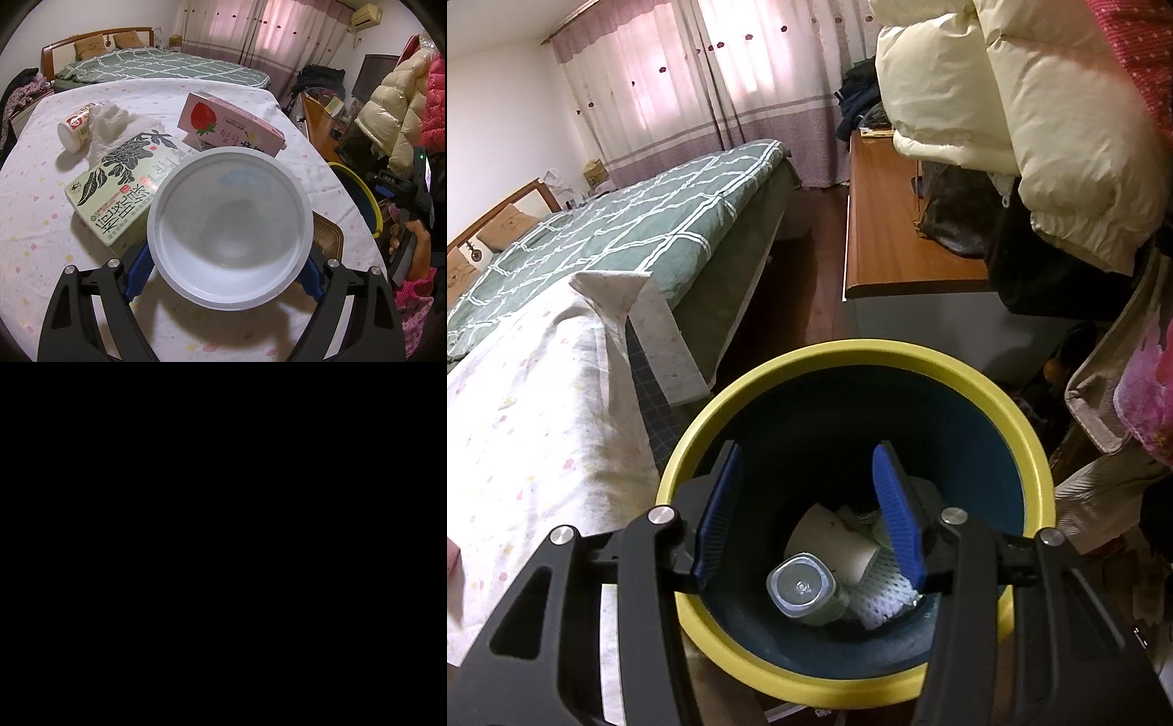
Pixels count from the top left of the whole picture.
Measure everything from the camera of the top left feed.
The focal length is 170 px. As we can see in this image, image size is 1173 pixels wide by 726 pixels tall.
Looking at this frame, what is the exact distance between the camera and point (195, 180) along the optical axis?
0.10m

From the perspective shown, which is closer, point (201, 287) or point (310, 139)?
point (201, 287)

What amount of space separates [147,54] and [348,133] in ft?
7.96

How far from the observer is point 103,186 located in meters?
0.11

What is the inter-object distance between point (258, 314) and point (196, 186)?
0.11 meters

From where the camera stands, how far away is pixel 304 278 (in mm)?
74

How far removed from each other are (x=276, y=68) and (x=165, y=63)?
74.01 inches

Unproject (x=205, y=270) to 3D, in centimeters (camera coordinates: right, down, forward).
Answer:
(-0.8, 4.8, 8.6)

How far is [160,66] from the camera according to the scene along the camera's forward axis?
1218 millimetres

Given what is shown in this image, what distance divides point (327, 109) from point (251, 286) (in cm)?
190.0

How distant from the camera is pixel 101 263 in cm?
10.0

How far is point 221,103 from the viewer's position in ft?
0.57

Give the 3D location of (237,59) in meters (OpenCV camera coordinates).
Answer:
(0.287, -2.149, 2.404)

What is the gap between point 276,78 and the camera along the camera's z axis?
2348mm

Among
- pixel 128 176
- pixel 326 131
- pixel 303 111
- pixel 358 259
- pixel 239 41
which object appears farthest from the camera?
pixel 239 41

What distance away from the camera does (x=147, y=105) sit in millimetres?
267

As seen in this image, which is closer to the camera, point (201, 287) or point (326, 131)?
point (201, 287)

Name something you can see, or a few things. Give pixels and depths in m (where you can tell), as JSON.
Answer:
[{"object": "bin", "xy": [367, 195], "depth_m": 0.364}, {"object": "green printed box", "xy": [122, 189], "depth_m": 0.115}, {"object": "pink strawberry carton", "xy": [228, 125], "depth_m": 0.176}, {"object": "brown tray", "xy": [328, 236]}, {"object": "small white bottle", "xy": [75, 131]}, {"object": "wide white bowl", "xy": [230, 222], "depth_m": 0.098}]
